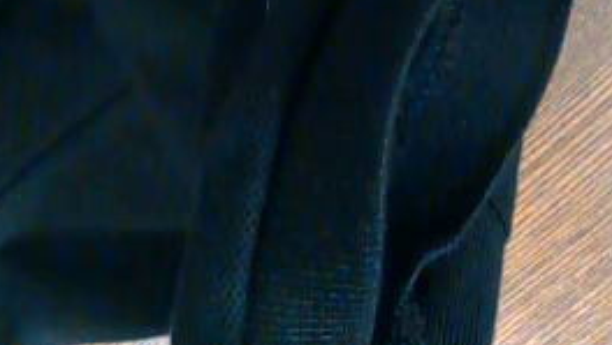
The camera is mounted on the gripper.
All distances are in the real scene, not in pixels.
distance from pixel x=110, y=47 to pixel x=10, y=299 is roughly 8.4 centimetres
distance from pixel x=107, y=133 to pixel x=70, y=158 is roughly 1.3 centimetres
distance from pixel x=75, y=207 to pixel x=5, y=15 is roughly 5.4 centimetres
